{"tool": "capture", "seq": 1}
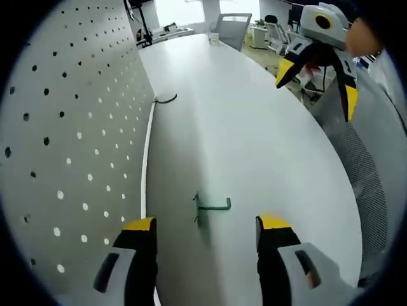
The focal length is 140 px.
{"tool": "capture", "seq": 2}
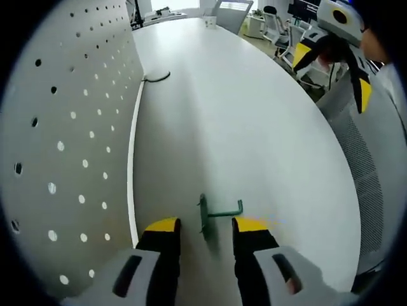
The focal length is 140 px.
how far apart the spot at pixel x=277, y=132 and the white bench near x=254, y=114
Somewhere around 4.2 centimetres.
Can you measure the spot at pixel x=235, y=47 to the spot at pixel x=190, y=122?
approx 35.4 centimetres
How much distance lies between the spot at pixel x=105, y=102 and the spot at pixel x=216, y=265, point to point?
Somewhere around 19.5 centimetres.
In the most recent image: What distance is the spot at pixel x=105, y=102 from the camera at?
It's about 9.9 centimetres away.
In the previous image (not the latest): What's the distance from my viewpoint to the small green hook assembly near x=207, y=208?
The small green hook assembly near x=207, y=208 sits about 15.8 centimetres away.
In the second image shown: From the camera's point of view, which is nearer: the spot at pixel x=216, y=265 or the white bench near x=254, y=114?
I'd say the spot at pixel x=216, y=265.
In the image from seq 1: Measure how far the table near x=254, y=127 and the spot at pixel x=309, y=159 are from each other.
approx 11.4 centimetres
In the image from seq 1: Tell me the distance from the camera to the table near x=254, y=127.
22.1 centimetres from the camera.
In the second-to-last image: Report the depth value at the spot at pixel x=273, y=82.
Looks like 30.5 centimetres.
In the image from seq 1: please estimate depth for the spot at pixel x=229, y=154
19.8 centimetres, roughly.
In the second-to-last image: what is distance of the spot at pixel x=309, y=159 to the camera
The camera is 17.5 centimetres from the spot at pixel x=309, y=159.
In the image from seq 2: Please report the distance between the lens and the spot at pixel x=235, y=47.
32.0 centimetres, roughly.
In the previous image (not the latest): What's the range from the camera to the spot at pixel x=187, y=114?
About 25.9 centimetres from the camera.
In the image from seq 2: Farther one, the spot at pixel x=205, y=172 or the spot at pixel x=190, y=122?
The spot at pixel x=190, y=122 is deeper.
